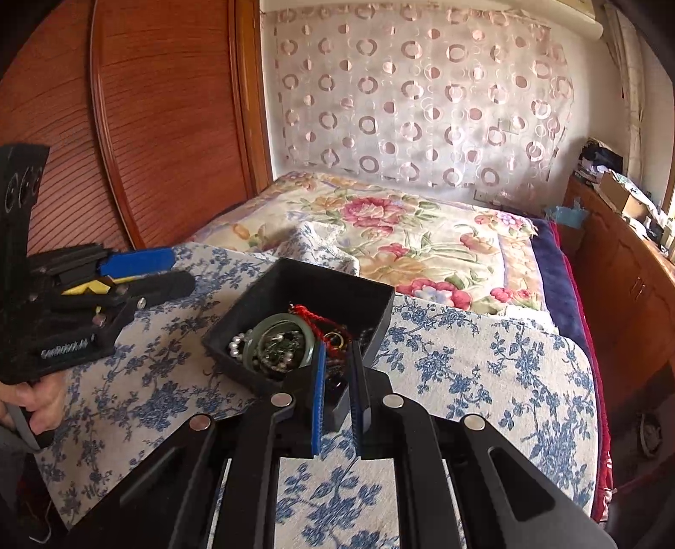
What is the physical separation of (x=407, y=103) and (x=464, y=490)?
2005 millimetres

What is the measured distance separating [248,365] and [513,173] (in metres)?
2.019

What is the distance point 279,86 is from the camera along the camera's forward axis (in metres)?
1.723

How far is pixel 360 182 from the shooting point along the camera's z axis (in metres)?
1.349

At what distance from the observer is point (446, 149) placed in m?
1.630

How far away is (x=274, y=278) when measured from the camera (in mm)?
271

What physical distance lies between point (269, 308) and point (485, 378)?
23.2 centimetres

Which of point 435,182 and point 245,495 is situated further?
point 435,182

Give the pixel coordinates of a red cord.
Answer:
(310, 315)

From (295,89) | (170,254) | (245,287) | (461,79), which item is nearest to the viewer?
(170,254)

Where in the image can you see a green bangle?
[253,338]

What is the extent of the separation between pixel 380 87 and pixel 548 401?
1.988m

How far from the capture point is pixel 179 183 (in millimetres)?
878

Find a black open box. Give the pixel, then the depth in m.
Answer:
(304, 281), 0.271 m

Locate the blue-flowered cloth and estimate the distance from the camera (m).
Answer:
(487, 364), 0.222 m

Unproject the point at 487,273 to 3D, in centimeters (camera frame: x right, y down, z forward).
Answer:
(48.9, -0.6, 76.0)

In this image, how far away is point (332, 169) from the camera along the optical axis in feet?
6.771

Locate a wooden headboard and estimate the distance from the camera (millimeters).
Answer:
(167, 125), 726 millimeters

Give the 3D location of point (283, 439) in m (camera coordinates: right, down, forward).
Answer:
(-0.016, 0.047, 0.064)

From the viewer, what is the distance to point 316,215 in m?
1.098

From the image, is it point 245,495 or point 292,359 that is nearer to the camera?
point 245,495

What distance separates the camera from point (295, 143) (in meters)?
2.027
